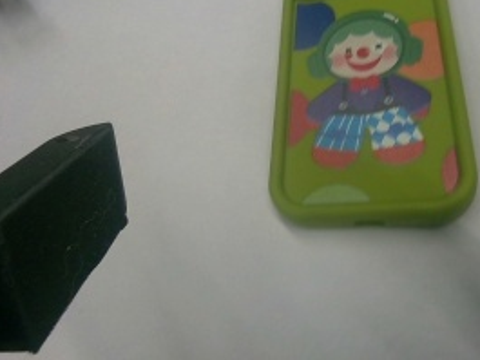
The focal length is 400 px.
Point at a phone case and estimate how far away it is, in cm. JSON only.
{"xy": [374, 165], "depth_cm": 14.6}
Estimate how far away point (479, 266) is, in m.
0.129
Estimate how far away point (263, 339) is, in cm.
14.0
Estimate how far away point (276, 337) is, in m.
0.139
